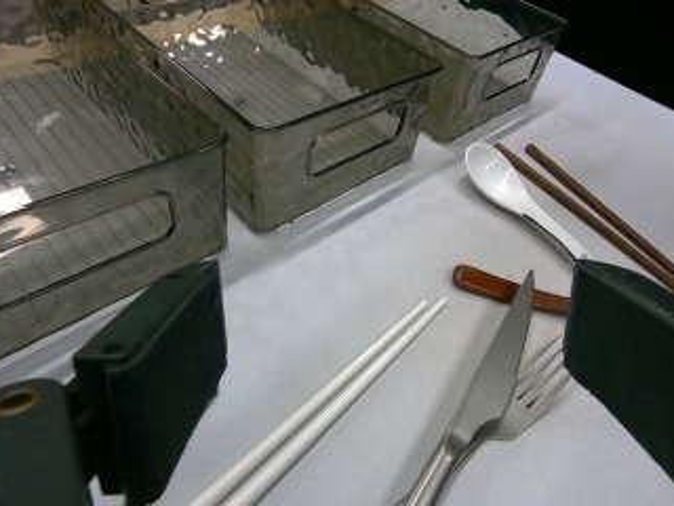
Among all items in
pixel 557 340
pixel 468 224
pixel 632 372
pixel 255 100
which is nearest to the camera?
pixel 632 372

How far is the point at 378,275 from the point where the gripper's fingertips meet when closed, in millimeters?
163

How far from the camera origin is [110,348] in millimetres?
67

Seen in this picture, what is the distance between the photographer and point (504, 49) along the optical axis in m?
0.34

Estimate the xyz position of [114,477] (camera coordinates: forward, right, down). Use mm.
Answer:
(69, -33, 33)

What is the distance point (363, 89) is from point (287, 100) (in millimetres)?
66

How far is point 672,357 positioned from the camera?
0.07m

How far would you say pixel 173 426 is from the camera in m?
0.07

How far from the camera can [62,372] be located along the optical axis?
8.40 inches

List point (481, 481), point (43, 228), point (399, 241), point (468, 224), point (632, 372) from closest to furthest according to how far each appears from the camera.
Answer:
1. point (632, 372)
2. point (43, 228)
3. point (481, 481)
4. point (399, 241)
5. point (468, 224)

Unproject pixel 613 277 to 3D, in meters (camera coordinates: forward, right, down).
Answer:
(0.083, 0.052, 0.005)

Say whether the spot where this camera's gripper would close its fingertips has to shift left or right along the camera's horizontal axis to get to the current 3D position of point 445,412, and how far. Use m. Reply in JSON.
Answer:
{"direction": "right", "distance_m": 0.039}

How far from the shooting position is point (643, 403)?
7.4 centimetres

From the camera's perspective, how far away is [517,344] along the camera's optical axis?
237 millimetres

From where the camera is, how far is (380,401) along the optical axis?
0.22 metres

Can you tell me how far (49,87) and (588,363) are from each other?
0.40 meters

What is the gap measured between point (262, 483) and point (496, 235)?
216 millimetres

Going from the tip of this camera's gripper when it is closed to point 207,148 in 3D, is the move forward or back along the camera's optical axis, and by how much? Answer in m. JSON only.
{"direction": "forward", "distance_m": 0.099}

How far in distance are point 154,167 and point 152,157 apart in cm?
12.1

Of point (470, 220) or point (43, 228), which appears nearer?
point (43, 228)

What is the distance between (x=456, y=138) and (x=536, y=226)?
10.9 centimetres

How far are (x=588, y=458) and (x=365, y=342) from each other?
12.3 centimetres

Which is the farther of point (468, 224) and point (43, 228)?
point (468, 224)

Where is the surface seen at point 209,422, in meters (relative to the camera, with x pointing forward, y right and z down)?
(0.207, -0.057, 0.076)

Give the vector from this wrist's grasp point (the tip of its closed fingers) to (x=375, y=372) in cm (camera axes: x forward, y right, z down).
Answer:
(12.1, 0.5, 5.3)

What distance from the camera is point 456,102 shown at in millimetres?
350

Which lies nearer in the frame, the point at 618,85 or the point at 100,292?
the point at 100,292
